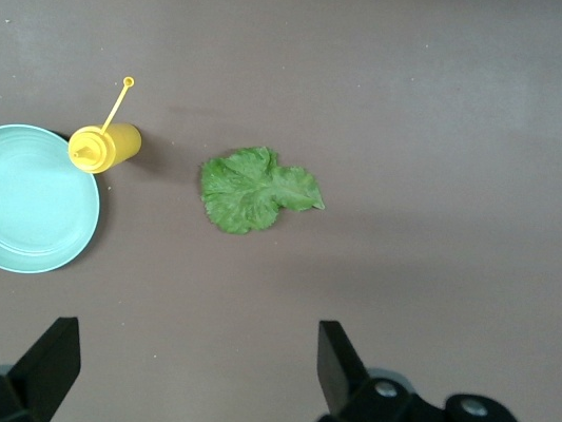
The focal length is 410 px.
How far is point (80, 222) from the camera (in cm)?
55.1
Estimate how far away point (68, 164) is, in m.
0.536
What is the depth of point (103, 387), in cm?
60.3
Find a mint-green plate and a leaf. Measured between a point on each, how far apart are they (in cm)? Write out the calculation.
Mint-green plate: at (23, 208), depth ≈ 55.0 cm
Leaf: at (246, 187), depth ≈ 54.8 cm
Difference in the image plane ≈ 30.3 cm
Depth difference = 55.0 − 54.8 = 0.2 cm
Straight-line distance = √(difference in the image plane² + depth difference²) = √(30.3² + 0.2²) = 30.3 cm
